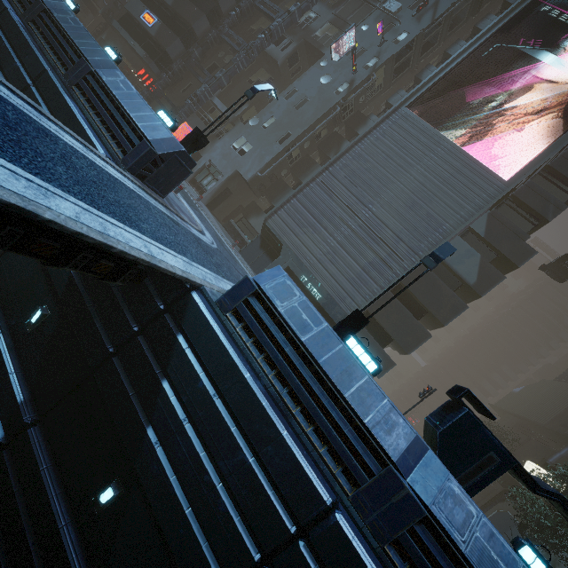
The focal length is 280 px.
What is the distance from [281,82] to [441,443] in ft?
101

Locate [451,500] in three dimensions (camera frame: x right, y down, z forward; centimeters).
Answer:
(347, 448, 589)

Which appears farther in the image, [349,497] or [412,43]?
[412,43]

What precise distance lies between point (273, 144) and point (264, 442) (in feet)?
74.3

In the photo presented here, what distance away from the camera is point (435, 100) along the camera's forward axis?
22.1m

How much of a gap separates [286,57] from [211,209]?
1508 cm

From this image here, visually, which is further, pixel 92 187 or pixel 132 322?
pixel 132 322

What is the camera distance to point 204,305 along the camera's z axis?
7469 millimetres

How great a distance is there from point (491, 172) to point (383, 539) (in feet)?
63.9

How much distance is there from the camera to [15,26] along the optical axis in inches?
509

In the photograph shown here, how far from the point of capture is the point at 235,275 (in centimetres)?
1343

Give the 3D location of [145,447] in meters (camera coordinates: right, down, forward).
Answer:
(-3.35, 3.98, 6.90)

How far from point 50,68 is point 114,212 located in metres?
10.9

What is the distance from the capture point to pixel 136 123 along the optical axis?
10.3 m

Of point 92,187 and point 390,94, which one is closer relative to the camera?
point 92,187

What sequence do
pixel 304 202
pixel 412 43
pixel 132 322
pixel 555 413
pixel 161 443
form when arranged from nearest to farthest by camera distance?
pixel 161 443 → pixel 132 322 → pixel 304 202 → pixel 412 43 → pixel 555 413

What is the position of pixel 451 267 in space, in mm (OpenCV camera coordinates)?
(11339, -1113, 19250)

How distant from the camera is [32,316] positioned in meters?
8.95

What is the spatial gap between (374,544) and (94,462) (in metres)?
6.96

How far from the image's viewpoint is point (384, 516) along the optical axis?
5.77m

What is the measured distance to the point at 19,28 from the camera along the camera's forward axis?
12781 millimetres

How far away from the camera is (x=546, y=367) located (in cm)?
7206

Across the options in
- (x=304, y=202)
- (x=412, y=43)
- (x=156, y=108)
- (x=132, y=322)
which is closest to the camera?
(x=132, y=322)
